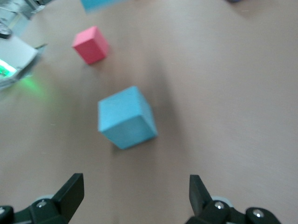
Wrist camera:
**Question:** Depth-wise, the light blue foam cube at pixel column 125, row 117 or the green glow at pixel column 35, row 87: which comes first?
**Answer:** The light blue foam cube is closest.

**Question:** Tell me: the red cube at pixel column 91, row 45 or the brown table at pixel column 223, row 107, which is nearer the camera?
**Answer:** It's the brown table.

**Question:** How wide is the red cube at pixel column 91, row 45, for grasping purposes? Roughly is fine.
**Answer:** Approximately 8 centimeters.

